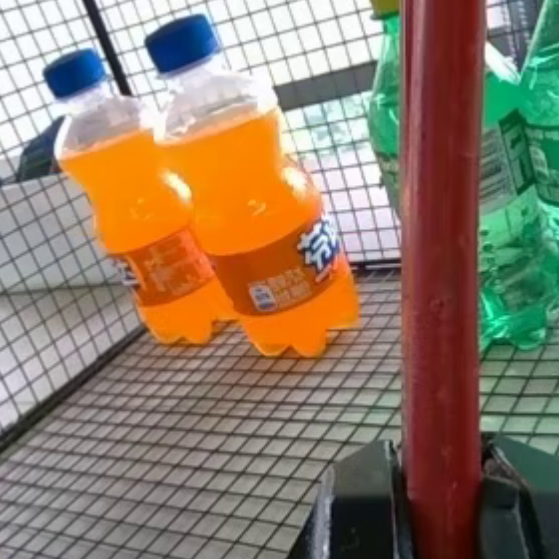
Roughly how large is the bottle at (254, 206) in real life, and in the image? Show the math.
Actual span ≈ 16.3 cm
Edge pixels: (170, 25), (322, 353)
Span in the image = √((322 - 170)² + (353 - 25)²) = 362 px
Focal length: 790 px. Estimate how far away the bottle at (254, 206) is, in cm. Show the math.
Depth = focal length × actual span / span in the image = 790 × 16.3 / 362 = 35.6 cm
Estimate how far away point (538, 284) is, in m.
0.32
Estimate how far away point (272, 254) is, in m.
0.36
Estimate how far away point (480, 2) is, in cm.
7.2
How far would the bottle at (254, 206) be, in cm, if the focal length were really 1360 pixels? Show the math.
Depth = focal length × actual span / span in the image = 1360 × 16.3 / 362 = 61.2 cm
